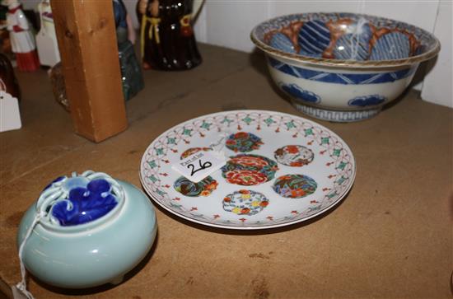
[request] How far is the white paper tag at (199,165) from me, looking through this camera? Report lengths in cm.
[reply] I'd say 88.4 cm.
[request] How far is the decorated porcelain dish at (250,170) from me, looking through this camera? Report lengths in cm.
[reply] I'd say 88.4 cm.
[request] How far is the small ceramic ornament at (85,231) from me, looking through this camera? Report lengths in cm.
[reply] I'd say 69.0 cm.
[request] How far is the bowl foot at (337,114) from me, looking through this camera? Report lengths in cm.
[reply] I'd say 99.0 cm.
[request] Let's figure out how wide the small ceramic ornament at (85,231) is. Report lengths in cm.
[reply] Something like 13.1 cm.
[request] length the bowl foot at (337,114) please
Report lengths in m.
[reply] My estimate is 0.107 m.
